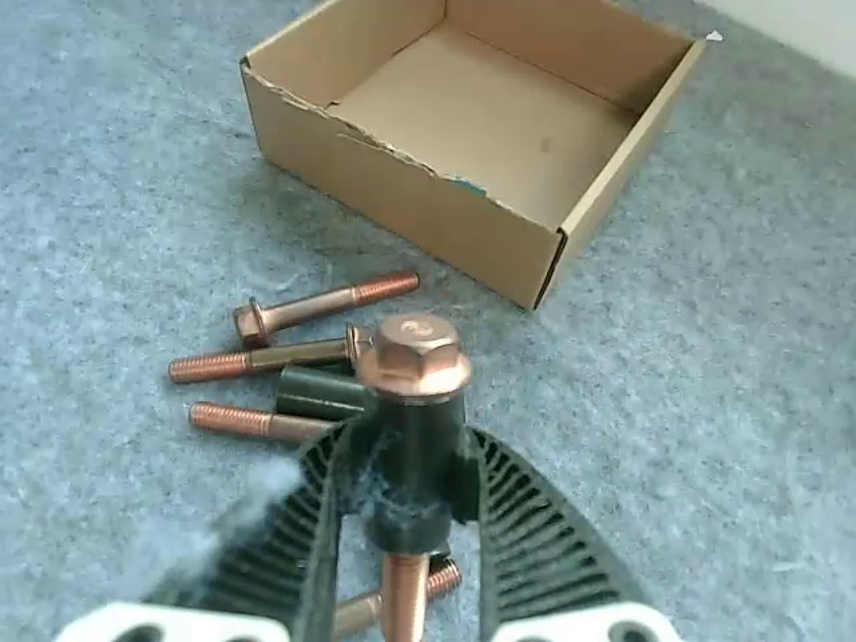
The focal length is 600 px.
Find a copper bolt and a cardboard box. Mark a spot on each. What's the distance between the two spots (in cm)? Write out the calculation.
Copper bolt: pixel (257, 321), depth ≈ 22.0 cm
Cardboard box: pixel (483, 126), depth ≈ 30.9 cm
Difference in the image plane ≈ 13.3 cm
Depth difference = 30.9 − 22.0 = 8.9 cm
Straight-line distance = √(difference in the image plane² + depth difference²) = √(13.3² + 8.9²) = 16.0 cm
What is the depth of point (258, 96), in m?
0.25
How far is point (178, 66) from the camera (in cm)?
31.4
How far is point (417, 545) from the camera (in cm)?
10.7
